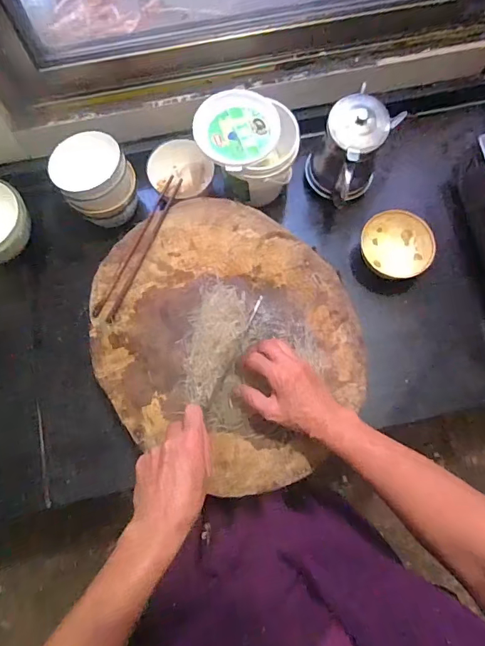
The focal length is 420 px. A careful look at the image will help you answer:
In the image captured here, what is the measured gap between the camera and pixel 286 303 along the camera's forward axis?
2.023ft

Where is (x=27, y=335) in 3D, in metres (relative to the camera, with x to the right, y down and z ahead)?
(-0.367, 0.022, 0.726)

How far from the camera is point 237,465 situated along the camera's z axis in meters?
0.564

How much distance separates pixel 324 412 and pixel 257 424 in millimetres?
100

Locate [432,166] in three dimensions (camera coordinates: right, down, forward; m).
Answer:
(0.376, -0.310, 0.839)

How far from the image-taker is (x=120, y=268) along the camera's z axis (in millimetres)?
624

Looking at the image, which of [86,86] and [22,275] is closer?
[86,86]

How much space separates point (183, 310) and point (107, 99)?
0.362 metres

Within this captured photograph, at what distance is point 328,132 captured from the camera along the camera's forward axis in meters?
0.632

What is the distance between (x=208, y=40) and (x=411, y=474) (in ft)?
2.230

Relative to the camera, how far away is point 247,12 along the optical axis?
0.670 m

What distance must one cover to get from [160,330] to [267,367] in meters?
0.179

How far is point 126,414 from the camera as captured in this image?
0.576 m

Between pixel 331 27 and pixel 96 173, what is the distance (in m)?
0.423

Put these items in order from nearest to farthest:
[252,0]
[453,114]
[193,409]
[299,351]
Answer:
[193,409]
[299,351]
[252,0]
[453,114]

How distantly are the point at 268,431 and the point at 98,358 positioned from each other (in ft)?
0.835

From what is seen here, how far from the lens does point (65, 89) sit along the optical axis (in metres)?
0.630

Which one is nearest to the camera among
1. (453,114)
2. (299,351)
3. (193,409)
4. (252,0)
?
(193,409)

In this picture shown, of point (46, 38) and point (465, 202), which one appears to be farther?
point (465, 202)

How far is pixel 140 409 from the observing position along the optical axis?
0.578 metres

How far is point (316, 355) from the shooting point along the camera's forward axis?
0.600 metres

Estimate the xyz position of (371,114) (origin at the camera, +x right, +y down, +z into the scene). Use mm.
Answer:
(185, -299, 610)

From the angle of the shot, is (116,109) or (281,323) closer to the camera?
(281,323)
